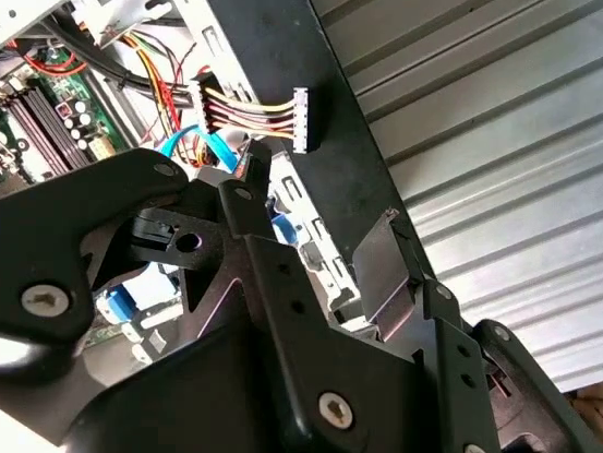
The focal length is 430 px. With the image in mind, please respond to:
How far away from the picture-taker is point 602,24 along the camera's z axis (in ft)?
1.00

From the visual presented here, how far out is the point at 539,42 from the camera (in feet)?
1.03

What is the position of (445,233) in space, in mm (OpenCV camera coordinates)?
(126, 6, 378)

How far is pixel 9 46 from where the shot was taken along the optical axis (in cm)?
29.1

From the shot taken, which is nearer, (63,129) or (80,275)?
(80,275)

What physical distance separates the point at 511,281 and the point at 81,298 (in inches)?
15.61

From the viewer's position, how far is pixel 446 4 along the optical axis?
1.015 ft

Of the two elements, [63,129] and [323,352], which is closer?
[323,352]

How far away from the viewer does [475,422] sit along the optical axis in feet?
0.25

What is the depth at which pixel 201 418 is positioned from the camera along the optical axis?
0.06 metres

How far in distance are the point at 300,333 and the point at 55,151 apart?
354 mm

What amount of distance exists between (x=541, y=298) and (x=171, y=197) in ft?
1.29

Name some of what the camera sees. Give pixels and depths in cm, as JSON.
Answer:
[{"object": "computer case", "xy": [276, 38], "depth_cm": 16.7}, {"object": "ribbed grey table", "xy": [515, 135], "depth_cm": 34.1}, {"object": "motherboard", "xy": [14, 115], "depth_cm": 34.3}, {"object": "white connector", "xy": [302, 119], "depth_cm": 16.3}]

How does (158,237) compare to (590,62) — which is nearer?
(158,237)

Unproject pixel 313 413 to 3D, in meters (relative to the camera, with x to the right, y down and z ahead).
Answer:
(0.002, 0.027, 0.061)

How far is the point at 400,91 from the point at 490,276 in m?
0.19

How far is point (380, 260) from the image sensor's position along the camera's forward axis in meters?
0.14

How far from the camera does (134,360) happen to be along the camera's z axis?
14.49 inches
